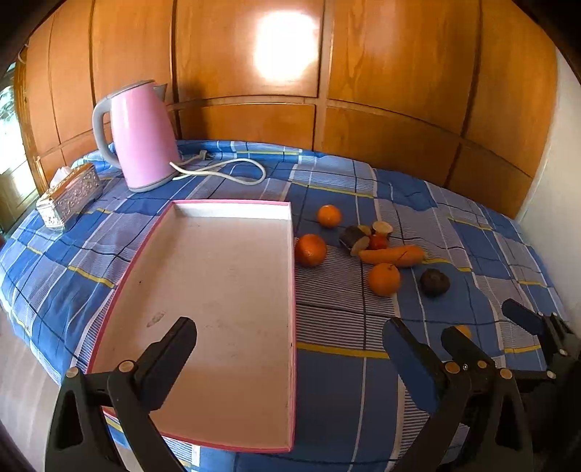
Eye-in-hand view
Using depth, how far is the spot at pixel column 136, row 111 from the spot at pixel column 238, row 411? Answer: Looks like 0.502 m.
Give the 3D distance separating the spot at pixel column 428, row 108 and the spot at pixel column 183, row 382. Answer: Straight line: 0.669 m.
Does the spot at pixel column 179, row 252 lie beyond 0.4 m of the camera? Answer: no
Camera-to-spot at pixel column 136, row 111 range? Answer: 0.292 m, roughly.
Which of these is closer to the viewer: the spot at pixel column 238, row 411 or the spot at pixel column 428, row 108? Answer: The spot at pixel column 238, row 411 sits closer.
Looking at this photo, what's the depth of the spot at pixel column 200, row 319? Answer: The depth is 0.207 m.
